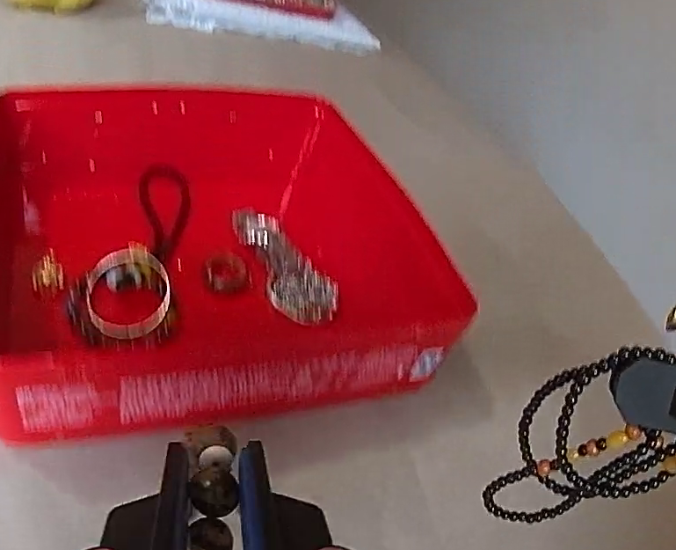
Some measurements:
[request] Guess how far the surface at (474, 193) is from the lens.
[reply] about 54.4cm
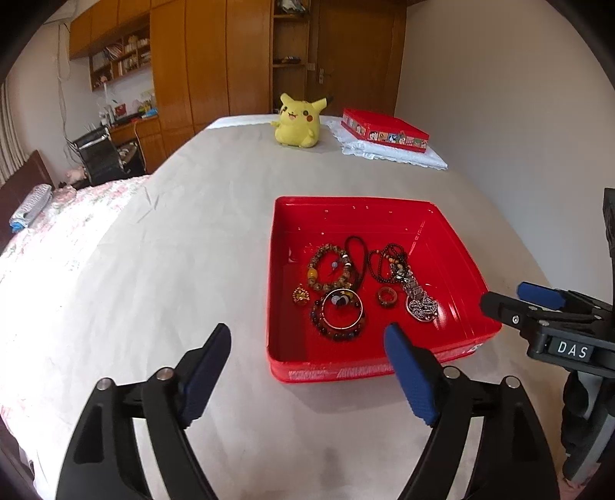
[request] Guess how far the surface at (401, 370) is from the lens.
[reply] about 8.9cm
